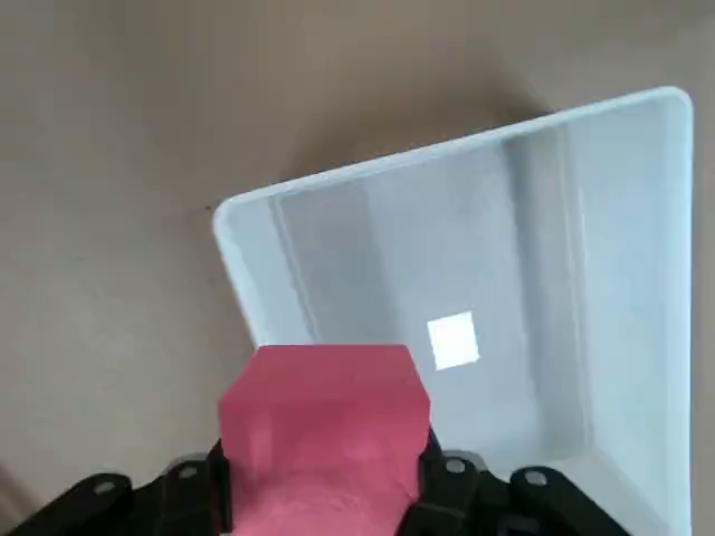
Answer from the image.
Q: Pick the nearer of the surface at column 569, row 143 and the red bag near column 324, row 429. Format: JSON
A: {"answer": "red bag near column 324, row 429"}
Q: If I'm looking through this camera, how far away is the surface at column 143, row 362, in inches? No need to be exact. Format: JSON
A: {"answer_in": 14}
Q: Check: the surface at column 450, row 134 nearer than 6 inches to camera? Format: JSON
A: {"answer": false}
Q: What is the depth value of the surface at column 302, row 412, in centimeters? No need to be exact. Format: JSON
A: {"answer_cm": 11}
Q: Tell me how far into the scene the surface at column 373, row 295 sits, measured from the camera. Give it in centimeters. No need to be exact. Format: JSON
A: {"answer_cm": 33}
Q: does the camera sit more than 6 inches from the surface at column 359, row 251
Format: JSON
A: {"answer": true}
